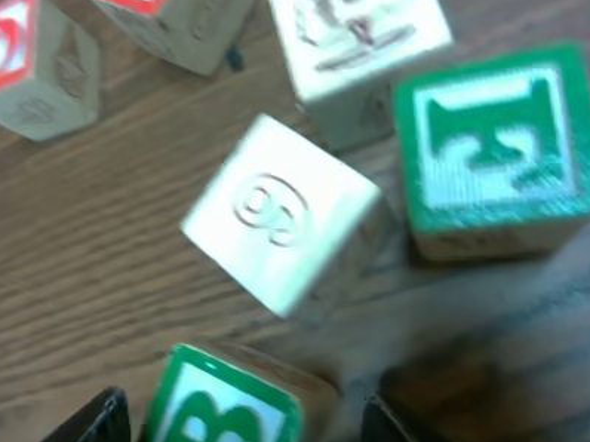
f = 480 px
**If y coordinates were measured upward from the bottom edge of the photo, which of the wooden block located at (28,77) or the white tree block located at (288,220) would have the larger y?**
the wooden block

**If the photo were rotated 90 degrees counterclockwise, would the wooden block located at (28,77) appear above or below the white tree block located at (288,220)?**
below

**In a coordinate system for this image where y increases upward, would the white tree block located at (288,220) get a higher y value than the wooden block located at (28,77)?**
no

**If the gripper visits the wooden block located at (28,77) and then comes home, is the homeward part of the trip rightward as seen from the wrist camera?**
yes

